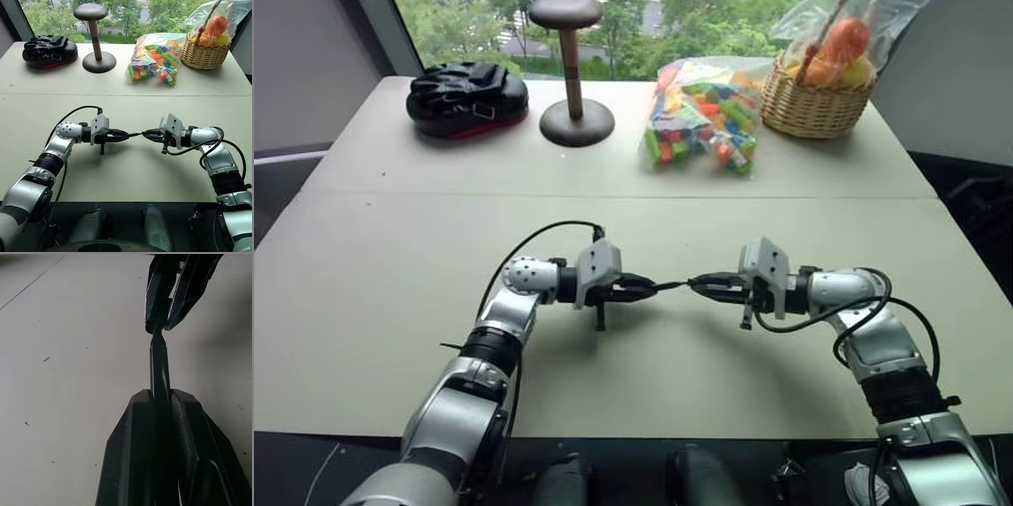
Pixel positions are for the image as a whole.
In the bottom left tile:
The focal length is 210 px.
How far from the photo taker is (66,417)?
0.12 metres

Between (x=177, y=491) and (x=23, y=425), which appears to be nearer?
(x=177, y=491)

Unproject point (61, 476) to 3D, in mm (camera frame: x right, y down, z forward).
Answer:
(-30, 46, 100)

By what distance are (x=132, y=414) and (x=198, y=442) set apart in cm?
2.3

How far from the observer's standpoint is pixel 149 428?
6.5cm

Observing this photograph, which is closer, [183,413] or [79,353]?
[183,413]

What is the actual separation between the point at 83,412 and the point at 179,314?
80mm

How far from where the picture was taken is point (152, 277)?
0.12 metres

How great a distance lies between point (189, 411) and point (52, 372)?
115 mm

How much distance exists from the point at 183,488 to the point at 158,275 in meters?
0.11

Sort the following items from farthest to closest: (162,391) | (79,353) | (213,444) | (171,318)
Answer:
(79,353)
(171,318)
(162,391)
(213,444)

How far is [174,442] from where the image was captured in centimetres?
7.6

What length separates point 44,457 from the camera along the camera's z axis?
0.354 ft

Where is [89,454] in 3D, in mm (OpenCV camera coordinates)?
(-19, 37, 105)

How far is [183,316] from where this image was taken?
4.71 inches

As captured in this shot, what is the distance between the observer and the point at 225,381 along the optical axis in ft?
0.41

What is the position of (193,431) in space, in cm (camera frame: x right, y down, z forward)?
(2.1, 1.6, 6.3)

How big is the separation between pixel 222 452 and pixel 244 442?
0.163ft

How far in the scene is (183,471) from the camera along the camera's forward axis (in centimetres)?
6.4

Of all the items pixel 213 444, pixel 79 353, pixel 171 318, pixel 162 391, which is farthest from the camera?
pixel 79 353

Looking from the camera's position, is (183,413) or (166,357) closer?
(183,413)

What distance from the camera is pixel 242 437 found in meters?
0.10
